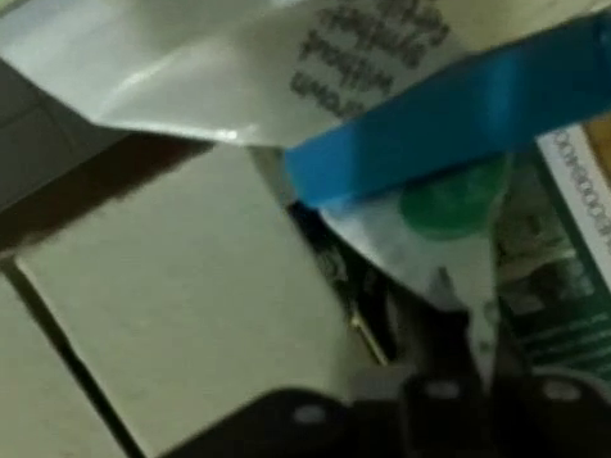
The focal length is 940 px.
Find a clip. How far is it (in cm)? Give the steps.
Location: (464, 118)
Endpoints: (448, 64), (481, 160)
Size in the image = sqrt((481 - 448)^2 + (160 - 64)^2) = 102 px
Actual size ≈ 1.4 cm
Distance from the camera = focal length * actual size / size in the image = 940 * 1.4 / 102 = 12.9 cm
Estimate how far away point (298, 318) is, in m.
0.176
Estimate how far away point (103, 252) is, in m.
0.167
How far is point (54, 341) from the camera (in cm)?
16.7
